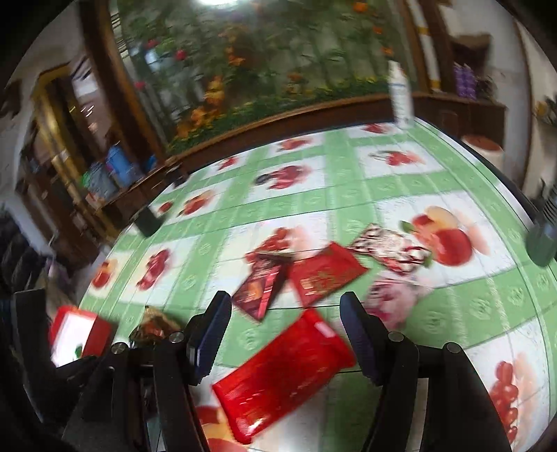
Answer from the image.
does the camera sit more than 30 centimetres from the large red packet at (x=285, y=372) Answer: Nope.
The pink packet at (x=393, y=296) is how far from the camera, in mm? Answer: The depth is 131 millimetres.
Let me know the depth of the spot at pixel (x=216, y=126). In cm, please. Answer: It's roughly 116.6 centimetres from the lens.
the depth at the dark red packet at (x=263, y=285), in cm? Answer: Approximately 18.9 centimetres.
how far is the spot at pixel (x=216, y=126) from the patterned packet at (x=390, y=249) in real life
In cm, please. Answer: Roughly 133.3 centimetres.
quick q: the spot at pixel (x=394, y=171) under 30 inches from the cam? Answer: Yep.
